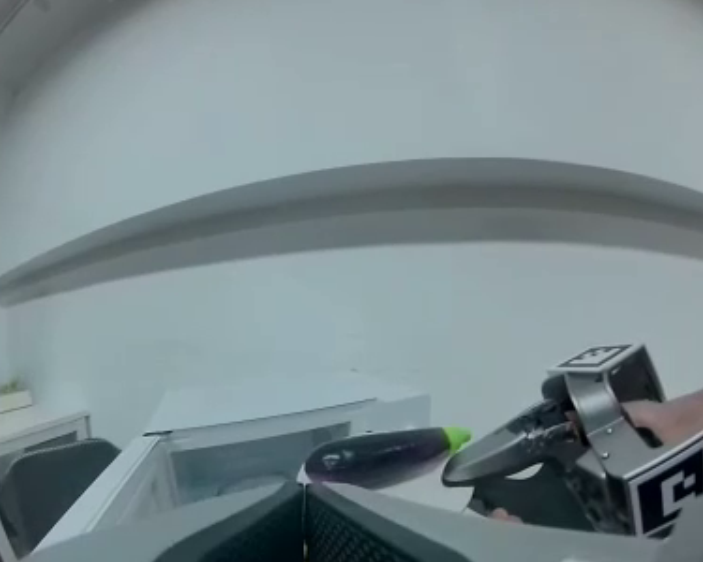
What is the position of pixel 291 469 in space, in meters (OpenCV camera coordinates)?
(-0.128, 0.425, 0.536)

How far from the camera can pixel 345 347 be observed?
770mm

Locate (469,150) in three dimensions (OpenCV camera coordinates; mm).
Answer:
(270, -302, 638)

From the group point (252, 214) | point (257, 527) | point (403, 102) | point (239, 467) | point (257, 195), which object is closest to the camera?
point (257, 527)

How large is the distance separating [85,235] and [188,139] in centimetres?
53.0

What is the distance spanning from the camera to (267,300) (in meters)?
0.817

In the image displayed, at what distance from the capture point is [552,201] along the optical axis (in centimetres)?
75.1

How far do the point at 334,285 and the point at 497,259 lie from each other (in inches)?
17.60

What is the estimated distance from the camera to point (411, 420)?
0.438 m

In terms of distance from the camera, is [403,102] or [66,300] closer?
[403,102]

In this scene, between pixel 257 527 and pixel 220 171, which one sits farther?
pixel 220 171

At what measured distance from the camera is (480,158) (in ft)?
2.087

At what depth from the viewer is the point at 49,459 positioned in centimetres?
36.9

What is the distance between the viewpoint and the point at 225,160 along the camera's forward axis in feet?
2.358

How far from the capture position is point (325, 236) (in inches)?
32.31

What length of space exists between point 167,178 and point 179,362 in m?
0.603

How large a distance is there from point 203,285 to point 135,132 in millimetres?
613
